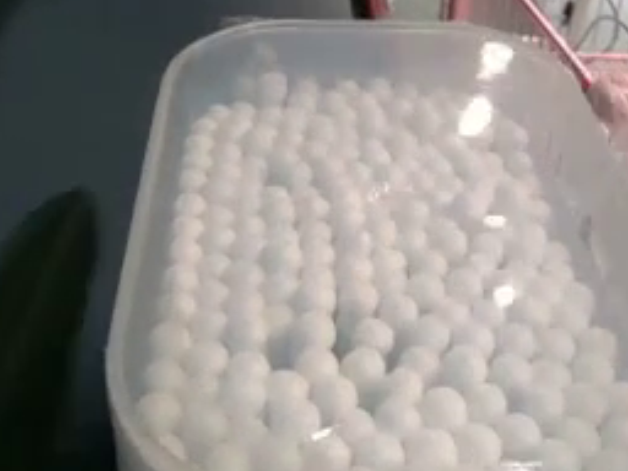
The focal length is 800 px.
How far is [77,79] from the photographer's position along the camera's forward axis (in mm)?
275

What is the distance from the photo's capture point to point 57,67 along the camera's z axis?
0.915 feet

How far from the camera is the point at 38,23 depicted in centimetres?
30.3

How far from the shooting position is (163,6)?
12.99 inches

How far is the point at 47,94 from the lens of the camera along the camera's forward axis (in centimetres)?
26.4

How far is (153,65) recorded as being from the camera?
291mm
